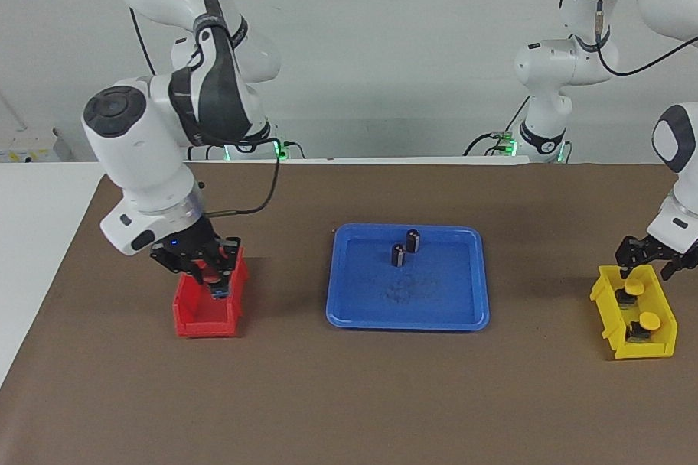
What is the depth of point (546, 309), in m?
0.998
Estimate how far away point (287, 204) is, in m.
1.151
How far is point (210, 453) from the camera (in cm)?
82.0
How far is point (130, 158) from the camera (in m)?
0.528
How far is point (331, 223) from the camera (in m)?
1.122
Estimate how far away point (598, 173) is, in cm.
123.2
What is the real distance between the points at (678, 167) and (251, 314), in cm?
81.4
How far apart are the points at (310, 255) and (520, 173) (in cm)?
58.3
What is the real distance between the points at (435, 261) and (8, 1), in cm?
158.3
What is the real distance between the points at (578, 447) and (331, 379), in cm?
46.4
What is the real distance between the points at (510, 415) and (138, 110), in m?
0.759
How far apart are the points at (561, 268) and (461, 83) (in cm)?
100.2
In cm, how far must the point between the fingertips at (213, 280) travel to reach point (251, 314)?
18.9
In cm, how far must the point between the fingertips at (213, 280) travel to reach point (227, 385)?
21.9
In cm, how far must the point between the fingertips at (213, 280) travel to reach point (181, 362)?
22.4
